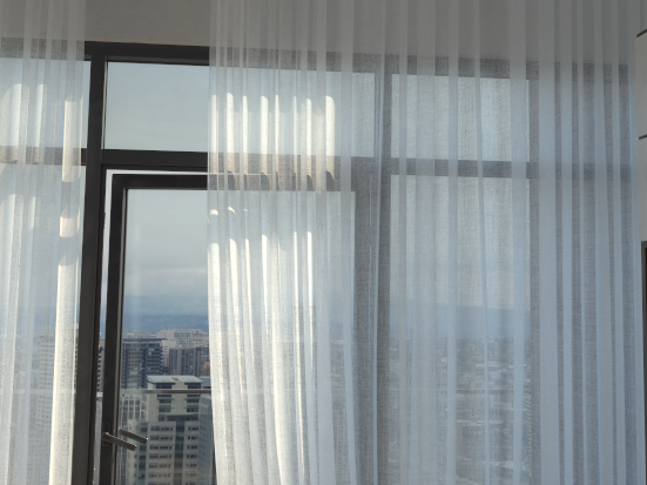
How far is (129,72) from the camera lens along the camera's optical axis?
4326 millimetres

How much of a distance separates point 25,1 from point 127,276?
3.95ft

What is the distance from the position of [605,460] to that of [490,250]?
94 centimetres

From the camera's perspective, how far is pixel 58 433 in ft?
12.9

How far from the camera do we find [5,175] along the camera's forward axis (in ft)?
13.3

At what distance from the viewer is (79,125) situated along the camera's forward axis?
13.2ft

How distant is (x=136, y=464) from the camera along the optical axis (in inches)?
174

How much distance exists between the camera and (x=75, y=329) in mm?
3979

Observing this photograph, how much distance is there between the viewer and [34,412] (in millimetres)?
3915

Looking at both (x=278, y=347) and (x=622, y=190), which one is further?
(x=622, y=190)

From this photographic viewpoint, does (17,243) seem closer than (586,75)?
Yes

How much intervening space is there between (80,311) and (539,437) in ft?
6.18

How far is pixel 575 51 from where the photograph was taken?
4.26 m

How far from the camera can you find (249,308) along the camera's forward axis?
406 centimetres

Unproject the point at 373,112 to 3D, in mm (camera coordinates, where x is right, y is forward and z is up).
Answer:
(199, 4076, 514)

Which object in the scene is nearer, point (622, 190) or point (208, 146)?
point (208, 146)

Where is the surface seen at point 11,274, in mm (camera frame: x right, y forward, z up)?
(-1163, 3952, -115)

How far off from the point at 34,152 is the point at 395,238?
145cm

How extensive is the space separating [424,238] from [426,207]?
13cm

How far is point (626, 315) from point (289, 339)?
4.68 ft

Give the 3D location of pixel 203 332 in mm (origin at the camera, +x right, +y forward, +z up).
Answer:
(-500, 4429, -376)
